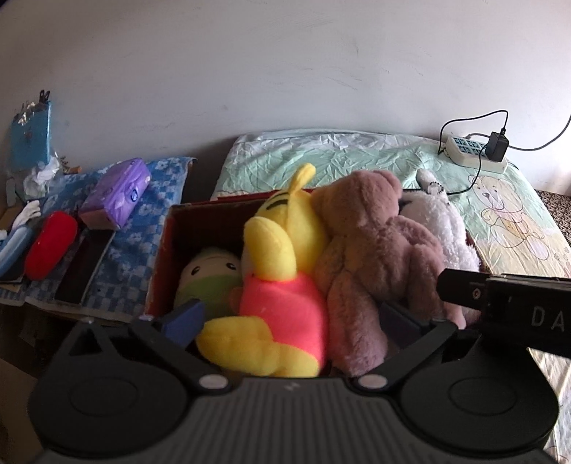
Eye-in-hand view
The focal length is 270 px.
<question>Estimate depth: pixel column 304, row 42.</question>
<answer>0.461 m</answer>
<question>How far is pixel column 240, row 135 away from pixel column 150, row 165?</question>
<answer>0.226 m</answer>
<question>Depth check: which is nearer the camera, pixel column 240, row 135 or pixel column 438, row 167?</question>
<answer>Pixel column 438, row 167</answer>
<question>What depth does the camera see pixel column 172, row 131 at?</question>
<answer>0.605 m</answer>
